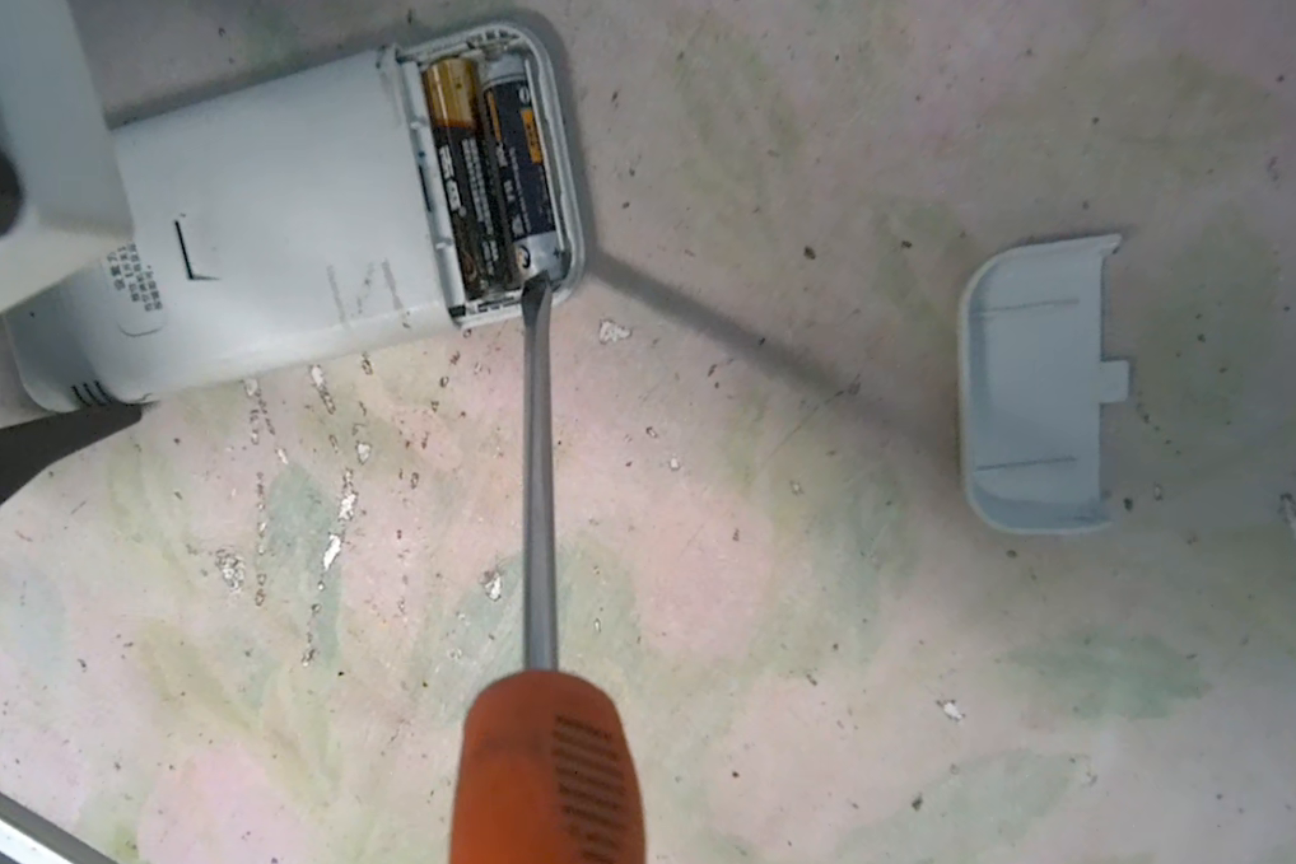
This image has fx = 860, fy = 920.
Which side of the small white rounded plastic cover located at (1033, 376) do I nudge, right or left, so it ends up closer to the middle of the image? right
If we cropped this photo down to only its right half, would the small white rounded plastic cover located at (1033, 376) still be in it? yes
